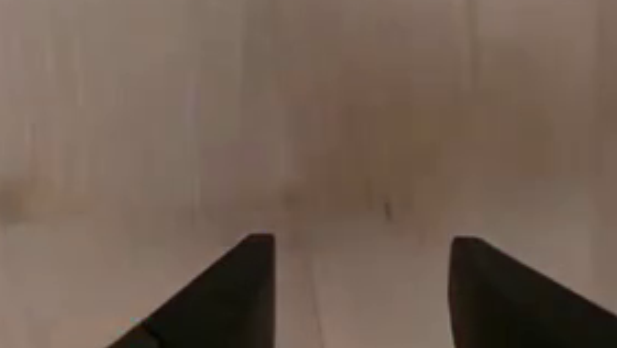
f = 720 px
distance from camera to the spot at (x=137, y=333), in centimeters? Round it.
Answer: 7 centimeters
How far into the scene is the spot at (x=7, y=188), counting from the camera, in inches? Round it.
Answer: 4 inches
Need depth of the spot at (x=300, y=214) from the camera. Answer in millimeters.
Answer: 118 millimeters
